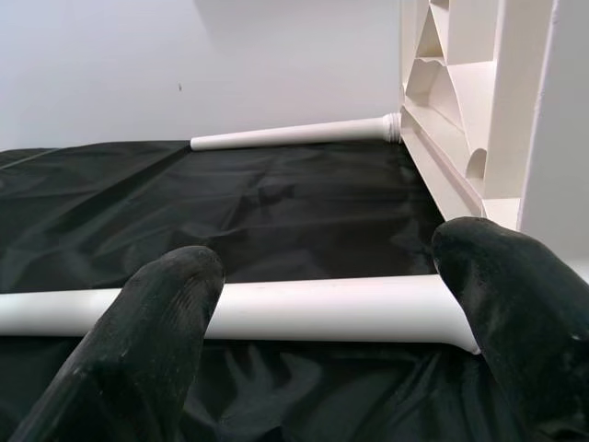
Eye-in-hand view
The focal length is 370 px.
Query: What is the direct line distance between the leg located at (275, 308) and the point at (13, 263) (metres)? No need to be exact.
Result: ~0.28 m
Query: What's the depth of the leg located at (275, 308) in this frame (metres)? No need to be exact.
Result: ~0.20 m
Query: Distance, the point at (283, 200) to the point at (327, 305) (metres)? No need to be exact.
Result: ~0.27 m
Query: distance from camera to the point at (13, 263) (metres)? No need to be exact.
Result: ~0.34 m
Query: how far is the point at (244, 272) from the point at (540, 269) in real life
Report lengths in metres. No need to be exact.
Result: ~0.26 m
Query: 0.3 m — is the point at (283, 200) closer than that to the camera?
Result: nope
